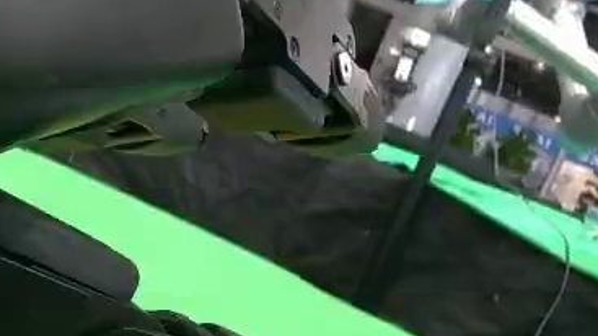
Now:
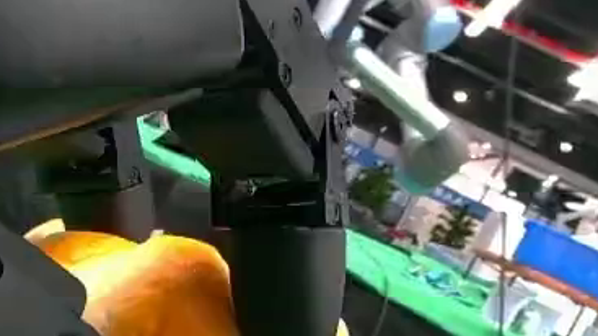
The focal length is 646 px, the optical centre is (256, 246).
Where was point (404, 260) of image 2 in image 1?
[580, 225]
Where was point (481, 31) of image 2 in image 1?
out of view
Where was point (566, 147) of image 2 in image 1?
out of view
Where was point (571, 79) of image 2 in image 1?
out of view
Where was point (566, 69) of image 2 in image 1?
out of view
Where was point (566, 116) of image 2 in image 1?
out of view
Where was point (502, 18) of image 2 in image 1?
out of view
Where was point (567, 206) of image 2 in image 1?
out of view
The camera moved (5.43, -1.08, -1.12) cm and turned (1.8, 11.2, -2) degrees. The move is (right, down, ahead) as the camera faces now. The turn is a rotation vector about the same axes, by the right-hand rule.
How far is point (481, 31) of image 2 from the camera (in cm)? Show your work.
In image 1: out of view, so can't triangulate
Depth ≈ 609.7 cm
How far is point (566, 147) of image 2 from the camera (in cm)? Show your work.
In image 1: out of view, so can't triangulate
Depth ≈ 608.9 cm
